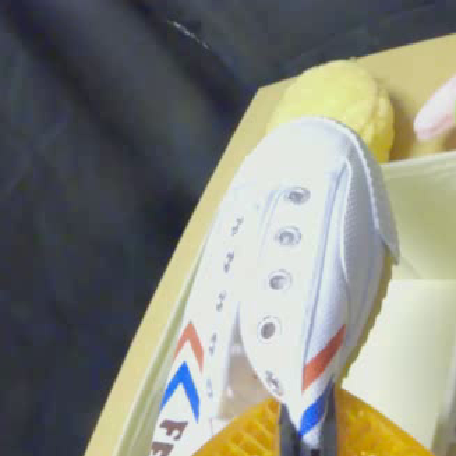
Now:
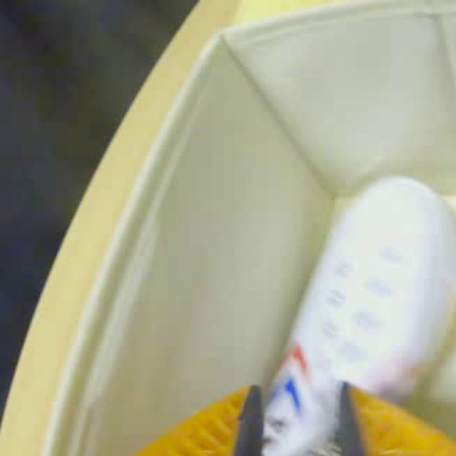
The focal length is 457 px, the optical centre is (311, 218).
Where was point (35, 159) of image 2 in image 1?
[128, 237]
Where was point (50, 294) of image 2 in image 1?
[141, 345]
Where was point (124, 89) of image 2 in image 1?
[200, 177]
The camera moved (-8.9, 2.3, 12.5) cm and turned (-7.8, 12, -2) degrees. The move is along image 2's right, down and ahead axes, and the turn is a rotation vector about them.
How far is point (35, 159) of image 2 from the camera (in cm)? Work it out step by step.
In image 1: (128, 237)
Lens distortion: too large to triangulate
Depth by eye: about 59.2 cm
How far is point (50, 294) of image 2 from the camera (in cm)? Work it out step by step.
In image 1: (141, 345)
Lens distortion: too large to triangulate
Depth by eye: about 41.4 cm
